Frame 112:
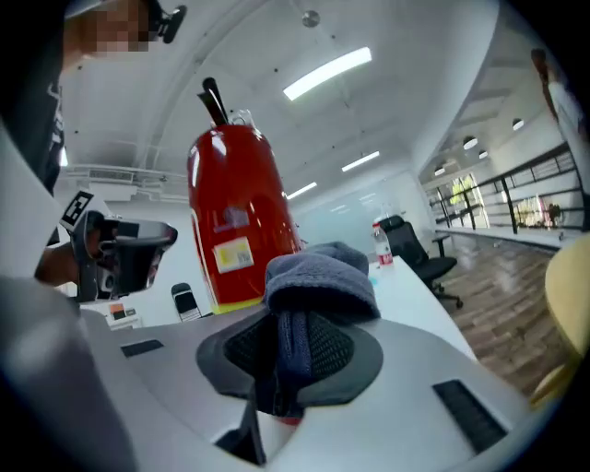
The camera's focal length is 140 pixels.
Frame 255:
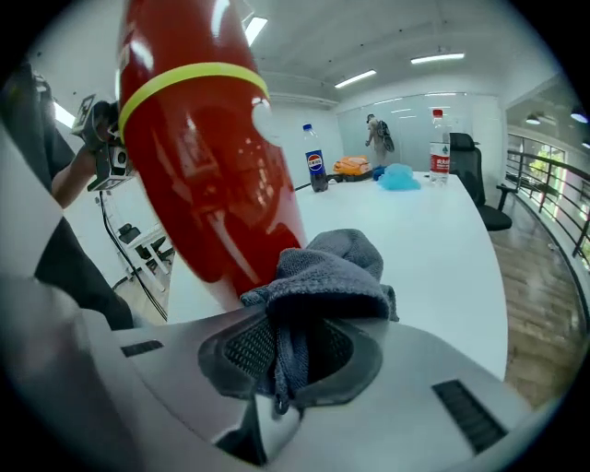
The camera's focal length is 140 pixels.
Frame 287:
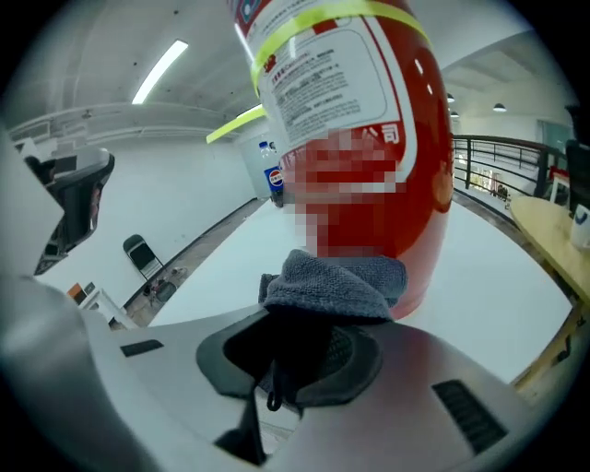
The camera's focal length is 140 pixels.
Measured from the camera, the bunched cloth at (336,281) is 85 mm away.
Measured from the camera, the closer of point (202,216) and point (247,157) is point (202,216).
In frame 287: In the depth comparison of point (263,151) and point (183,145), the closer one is point (263,151).
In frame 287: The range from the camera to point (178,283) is 1762 mm.
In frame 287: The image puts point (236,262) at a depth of 280 mm.
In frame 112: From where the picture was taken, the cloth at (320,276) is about 84 mm away.
